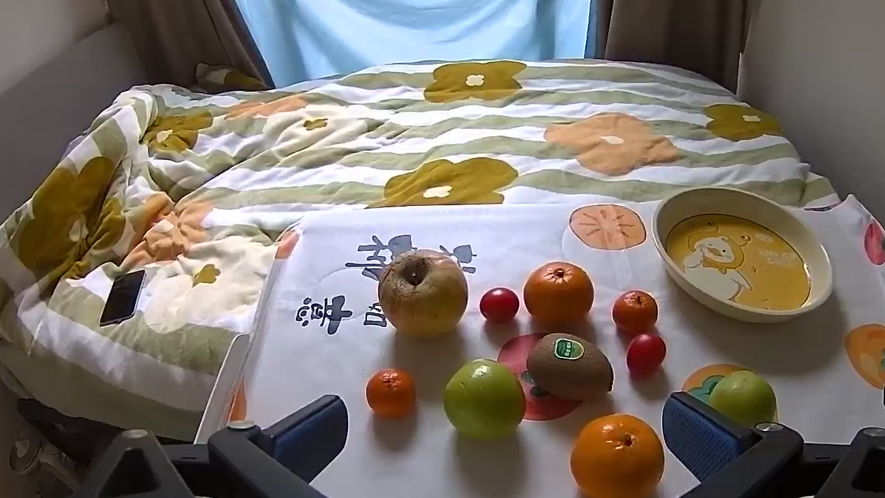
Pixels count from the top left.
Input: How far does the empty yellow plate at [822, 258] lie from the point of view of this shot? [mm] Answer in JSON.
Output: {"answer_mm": 435}
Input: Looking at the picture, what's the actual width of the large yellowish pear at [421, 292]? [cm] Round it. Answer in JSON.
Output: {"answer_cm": 7}
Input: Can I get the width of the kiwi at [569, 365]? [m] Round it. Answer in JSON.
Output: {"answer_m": 0.05}
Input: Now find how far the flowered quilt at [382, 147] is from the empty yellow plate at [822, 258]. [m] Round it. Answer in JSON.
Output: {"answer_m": 0.91}
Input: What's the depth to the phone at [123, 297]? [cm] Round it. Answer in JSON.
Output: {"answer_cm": 70}
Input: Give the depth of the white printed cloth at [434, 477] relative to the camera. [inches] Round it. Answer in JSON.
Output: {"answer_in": 13}
